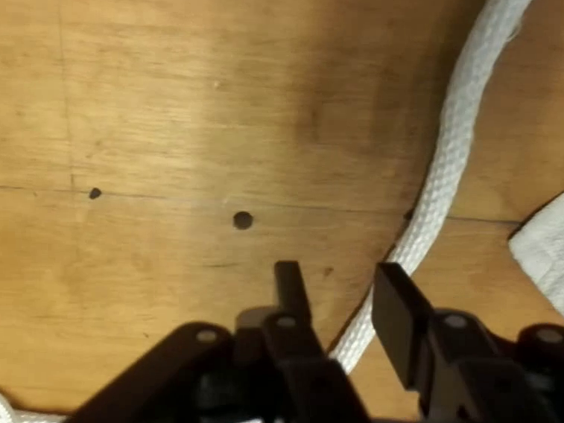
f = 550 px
(1) what depth is pixel (x=144, y=360) at
Solution: about 108 mm
(2) Could you estimate how far pixel (x=435, y=331) is from the camera?
Solution: about 128 mm
(3) Need depth of pixel (x=392, y=46) from the camera.
Solution: about 229 mm
(4) Need depth of pixel (x=275, y=22) from the camera.
Solution: about 224 mm
(5) depth from camera for pixel (x=108, y=280)
Solution: about 267 mm
